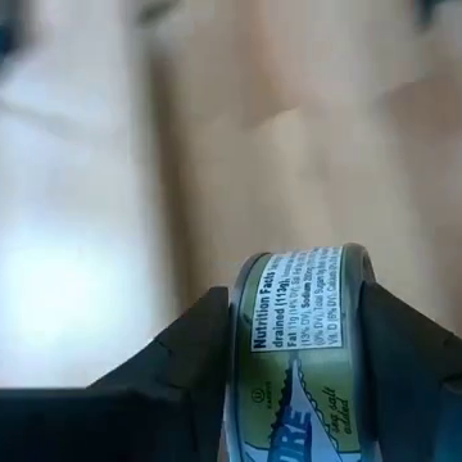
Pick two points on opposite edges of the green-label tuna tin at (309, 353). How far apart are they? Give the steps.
Real size ≈ 2.7 cm
Edges: (231, 355), (360, 352)
Apparent size = √((360 − 231)² + (355 − 352)²) = 129 px
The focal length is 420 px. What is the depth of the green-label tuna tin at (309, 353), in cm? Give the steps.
Distance from the camera = focal length × real size / apparent size = 420 × 2.7 / 129 = 8.8 cm
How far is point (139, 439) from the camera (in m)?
0.042
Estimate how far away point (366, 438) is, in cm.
8.1
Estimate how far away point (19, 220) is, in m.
0.303
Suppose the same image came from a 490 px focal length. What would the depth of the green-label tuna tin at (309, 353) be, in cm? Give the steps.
Distance from the camera = focal length × real size / apparent size = 490 × 2.7 / 129 = 10.3 cm
